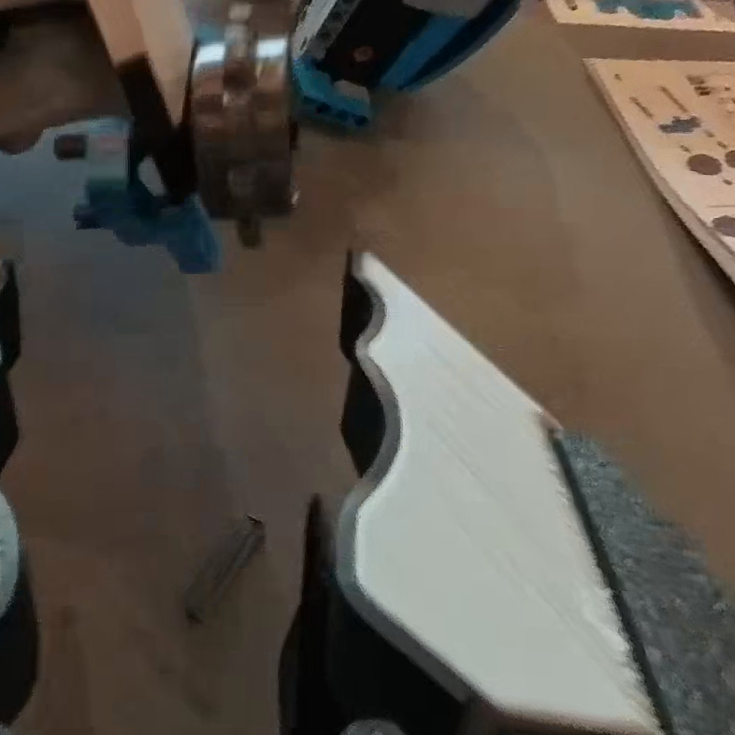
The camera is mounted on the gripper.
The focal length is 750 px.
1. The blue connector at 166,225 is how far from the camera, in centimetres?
13.5 centimetres
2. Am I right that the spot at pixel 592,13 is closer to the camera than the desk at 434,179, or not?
no
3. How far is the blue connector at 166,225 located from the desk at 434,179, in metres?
0.181 metres
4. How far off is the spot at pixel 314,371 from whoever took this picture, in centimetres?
24.1 centimetres
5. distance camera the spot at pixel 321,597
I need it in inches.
8.2 inches
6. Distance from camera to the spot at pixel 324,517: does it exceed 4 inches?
yes
